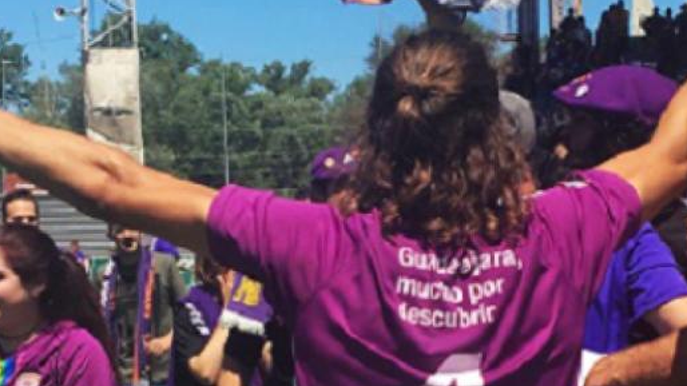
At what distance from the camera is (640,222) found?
252cm

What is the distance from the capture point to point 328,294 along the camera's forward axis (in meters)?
2.37

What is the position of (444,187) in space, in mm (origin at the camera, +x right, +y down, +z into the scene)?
(175, -9, 2396)

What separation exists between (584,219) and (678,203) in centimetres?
173

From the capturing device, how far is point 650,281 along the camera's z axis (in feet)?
10.7

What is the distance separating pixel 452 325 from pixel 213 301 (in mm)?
3395

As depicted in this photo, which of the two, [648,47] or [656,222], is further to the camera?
[648,47]

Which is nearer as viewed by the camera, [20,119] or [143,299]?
[20,119]

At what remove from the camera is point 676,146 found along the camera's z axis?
98.9 inches

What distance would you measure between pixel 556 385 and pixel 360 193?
1.61 ft

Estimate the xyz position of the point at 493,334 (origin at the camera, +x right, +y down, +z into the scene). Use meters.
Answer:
(0.26, 0.24, 2.34)

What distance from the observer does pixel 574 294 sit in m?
2.43

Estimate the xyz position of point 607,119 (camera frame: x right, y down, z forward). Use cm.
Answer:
(72, -20, 373)

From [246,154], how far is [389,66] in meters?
66.7

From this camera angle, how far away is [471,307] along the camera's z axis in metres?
2.34

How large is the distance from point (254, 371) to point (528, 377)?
2.32m

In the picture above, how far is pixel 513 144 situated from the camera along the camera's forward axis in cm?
251

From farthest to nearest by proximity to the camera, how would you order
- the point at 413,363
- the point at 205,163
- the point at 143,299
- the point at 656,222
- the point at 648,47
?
the point at 205,163, the point at 648,47, the point at 143,299, the point at 656,222, the point at 413,363

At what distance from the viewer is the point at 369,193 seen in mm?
2463

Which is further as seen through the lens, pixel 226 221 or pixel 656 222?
pixel 656 222

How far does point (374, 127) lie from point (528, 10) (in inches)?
1121

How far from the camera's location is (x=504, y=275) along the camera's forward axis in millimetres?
2356

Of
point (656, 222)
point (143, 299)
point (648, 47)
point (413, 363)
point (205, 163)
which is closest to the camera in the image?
point (413, 363)
